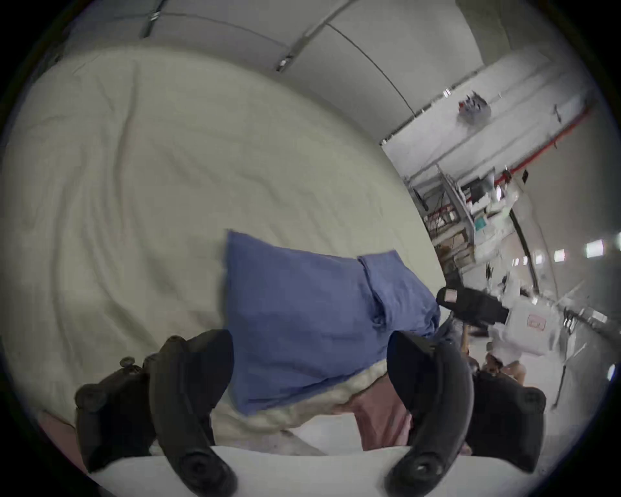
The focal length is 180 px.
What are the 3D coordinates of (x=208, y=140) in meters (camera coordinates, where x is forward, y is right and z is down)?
(0.197, -0.139, -0.148)

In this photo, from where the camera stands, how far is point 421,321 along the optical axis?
0.30 m

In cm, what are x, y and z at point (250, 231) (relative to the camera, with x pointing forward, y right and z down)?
(19.3, -6.5, -1.9)

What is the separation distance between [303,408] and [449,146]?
8.404ft

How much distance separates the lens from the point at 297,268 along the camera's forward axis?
0.20 metres

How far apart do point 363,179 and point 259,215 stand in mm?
374

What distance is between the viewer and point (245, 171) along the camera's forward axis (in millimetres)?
220

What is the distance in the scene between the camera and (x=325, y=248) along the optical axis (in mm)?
259

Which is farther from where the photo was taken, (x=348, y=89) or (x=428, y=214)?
(x=428, y=214)

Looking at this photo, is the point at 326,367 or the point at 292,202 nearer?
the point at 326,367

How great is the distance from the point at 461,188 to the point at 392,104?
1152mm

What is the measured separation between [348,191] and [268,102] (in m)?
0.30

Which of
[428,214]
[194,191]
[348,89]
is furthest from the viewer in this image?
[428,214]

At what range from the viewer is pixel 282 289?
7.08 inches

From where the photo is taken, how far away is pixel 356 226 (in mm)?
339

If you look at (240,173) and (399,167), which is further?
(399,167)

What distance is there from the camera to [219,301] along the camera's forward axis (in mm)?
145

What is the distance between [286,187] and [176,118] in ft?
0.67

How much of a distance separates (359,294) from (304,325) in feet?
0.33

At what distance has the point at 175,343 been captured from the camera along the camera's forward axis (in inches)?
2.24

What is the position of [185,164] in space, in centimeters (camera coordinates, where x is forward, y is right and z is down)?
(16.5, -14.5, -9.7)

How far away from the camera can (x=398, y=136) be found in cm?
204.6

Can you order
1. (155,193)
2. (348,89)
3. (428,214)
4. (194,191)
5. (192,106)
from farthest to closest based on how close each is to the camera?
(428,214) > (348,89) > (192,106) > (194,191) > (155,193)
